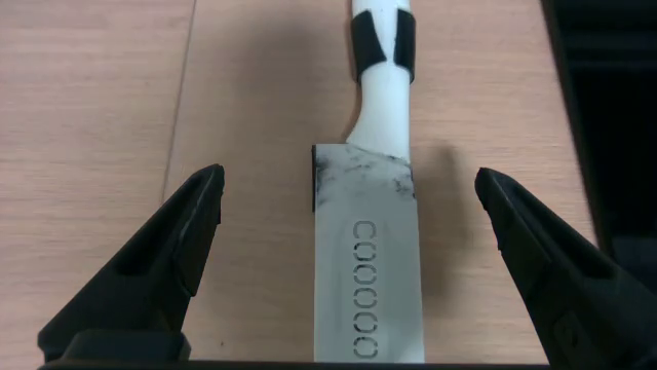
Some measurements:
Operator: What depth would a depth sensor at the camera report for the surface at <366, 201> in m?
Robot: 0.142
Operator: Estimate depth: the knife at pixel <375, 256>. [m]
Robot: 0.136
Operator: What depth does the camera see the surface at <52, 302> at in m?
Robot: 0.146
